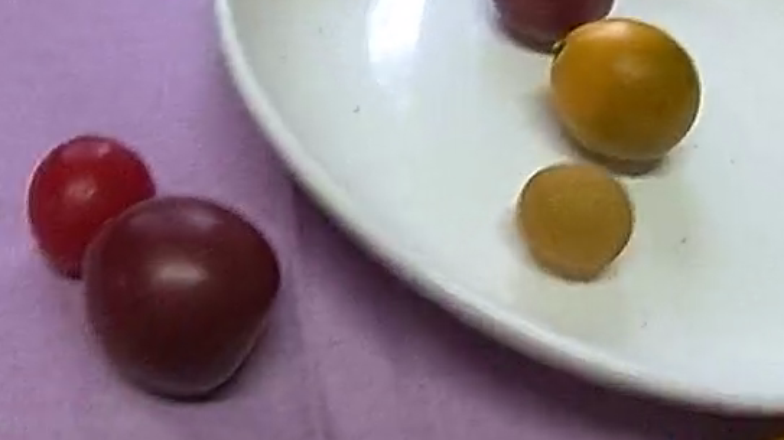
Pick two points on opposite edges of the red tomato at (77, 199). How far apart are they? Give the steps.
Real span: about 3.3 cm
Edge pixels: (35, 246), (128, 144)
Span in pixels = sqrt((128 - 35)^2 + (246 - 144)^2) = 138 px
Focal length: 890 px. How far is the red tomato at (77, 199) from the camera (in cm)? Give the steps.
Depth = focal length * real span / span in pixels = 890 * 3.3 / 138 = 21.3 cm
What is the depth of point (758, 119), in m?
0.261
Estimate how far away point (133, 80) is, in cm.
25.2
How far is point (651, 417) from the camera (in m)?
0.195
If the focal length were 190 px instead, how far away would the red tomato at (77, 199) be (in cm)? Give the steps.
Depth = focal length * real span / span in pixels = 190 * 3.3 / 138 = 4.5 cm
